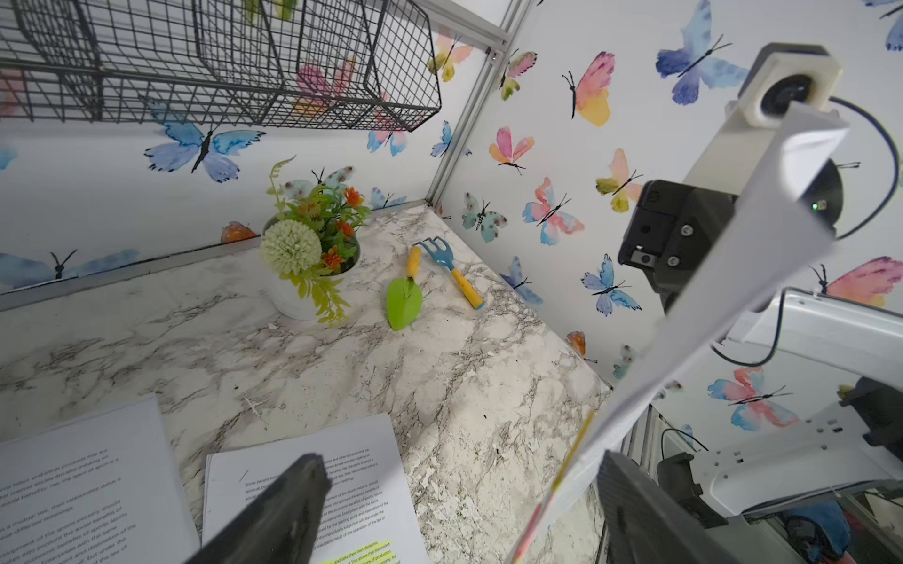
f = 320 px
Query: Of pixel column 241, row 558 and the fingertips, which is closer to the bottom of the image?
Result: Pixel column 241, row 558.
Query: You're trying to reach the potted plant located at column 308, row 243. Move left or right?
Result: Left.
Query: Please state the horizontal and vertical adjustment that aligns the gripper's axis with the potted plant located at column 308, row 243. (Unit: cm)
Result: 17.5 cm left, then 3.8 cm down.
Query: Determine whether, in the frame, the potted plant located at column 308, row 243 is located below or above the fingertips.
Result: Above.
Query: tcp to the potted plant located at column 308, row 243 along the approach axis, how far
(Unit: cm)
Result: 29.6 cm.
